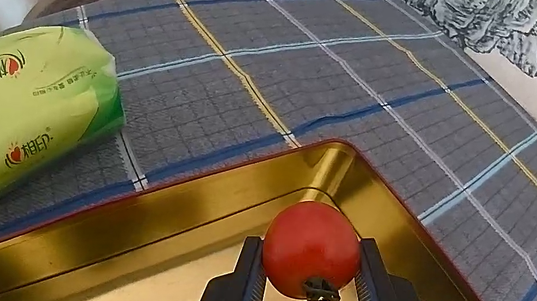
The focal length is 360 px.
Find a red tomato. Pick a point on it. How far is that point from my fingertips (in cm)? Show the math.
Where the fingertips would meet: at (311, 252), depth ≈ 12.9 cm
Red tomato: at (311, 254), depth ≈ 10.2 cm
Ahead = object depth - fingertip depth = 10.2 - 12.9 = -2.7 cm
Right of the fingertips ≈ 0.0 cm
Down from the fingertips ≈ -0.7 cm
Total distance = sqrt(ahead^2 + right^2 + down^2) = sqrt((-2.7)^2 + 0.0^2 + (-0.7)^2) = 2.8 cm
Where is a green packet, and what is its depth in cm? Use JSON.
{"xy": [36, 93], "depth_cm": 15.6}
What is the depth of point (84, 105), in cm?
17.2
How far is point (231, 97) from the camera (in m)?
0.265
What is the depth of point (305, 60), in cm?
32.8
